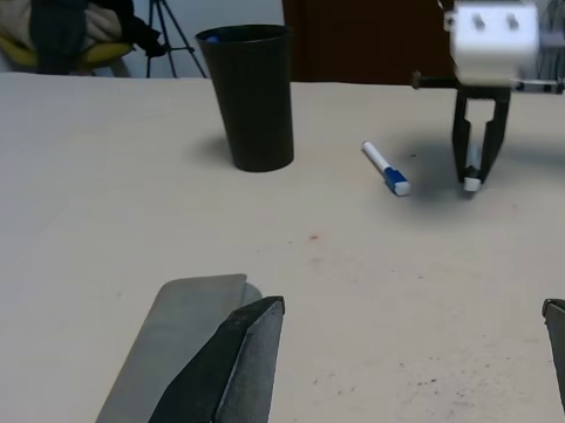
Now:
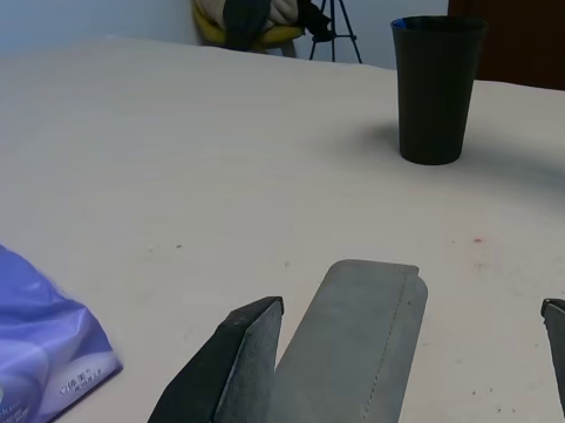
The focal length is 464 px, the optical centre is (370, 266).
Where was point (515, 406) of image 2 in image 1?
[353, 384]
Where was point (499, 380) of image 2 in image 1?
[339, 363]
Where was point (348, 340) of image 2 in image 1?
[179, 359]
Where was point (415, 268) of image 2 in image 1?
[243, 276]
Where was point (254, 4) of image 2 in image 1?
[66, 20]
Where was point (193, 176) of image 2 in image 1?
[3, 219]
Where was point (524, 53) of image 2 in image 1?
[363, 51]
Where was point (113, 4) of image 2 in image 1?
out of view
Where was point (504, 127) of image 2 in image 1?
[335, 125]
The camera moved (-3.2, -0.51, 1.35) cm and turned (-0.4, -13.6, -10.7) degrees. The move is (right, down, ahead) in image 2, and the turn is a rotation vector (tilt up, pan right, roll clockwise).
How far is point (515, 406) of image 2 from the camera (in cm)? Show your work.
In image 1: (353, 384)
Lens distortion: small
Corrected for the turn = (353, 384) rotated by (0.4, 13.6, 10.7) degrees = (442, 387)
Parallax in x = 442 - 515 = -73 px
Pixels from centre = 442 - 370 = 72 px
Depth = (focal length * move right - pixels from centre * move ahead) / parallax = (464 * (-3.2) - 72 * 1.35) / (-73) = (-1484.8 - 97.2) / (-73) = -1582 / (-73) = 21.7 cm
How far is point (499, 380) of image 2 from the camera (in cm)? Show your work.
In image 1: (339, 363)
Lens distortion: small
Corrected for the turn = (339, 363) rotated by (0.4, 13.6, 10.7) degrees = (432, 363)
Parallax in x = 432 - 499 = -67 px
Pixels from centre = 432 - 370 = 62 px
Depth = (focal length * move right - pixels from centre * move ahead) / parallax = (464 * (-3.2) - 62 * 1.35) / (-67) = (-1484.8 - 83.7) / (-67) = -1568.5 / (-67) = 23.4 cm
